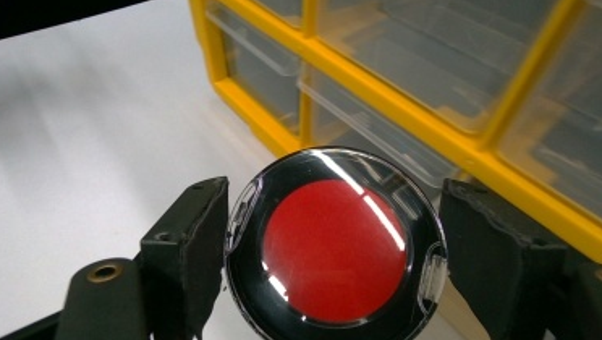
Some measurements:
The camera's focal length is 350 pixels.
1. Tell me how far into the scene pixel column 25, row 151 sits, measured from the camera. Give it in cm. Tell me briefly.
The depth of pixel column 25, row 151 is 31.9 cm.
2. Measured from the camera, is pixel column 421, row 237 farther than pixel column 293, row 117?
No
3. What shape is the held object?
It is round, like a disc.
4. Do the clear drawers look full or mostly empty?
Mostly empty
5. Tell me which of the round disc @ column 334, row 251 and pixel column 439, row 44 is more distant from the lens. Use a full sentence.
Of the round disc @ column 334, row 251 and pixel column 439, row 44, the more remote from the camera is pixel column 439, row 44.
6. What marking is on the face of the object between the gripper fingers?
It has a plain red circle in the middle with a black border around it.
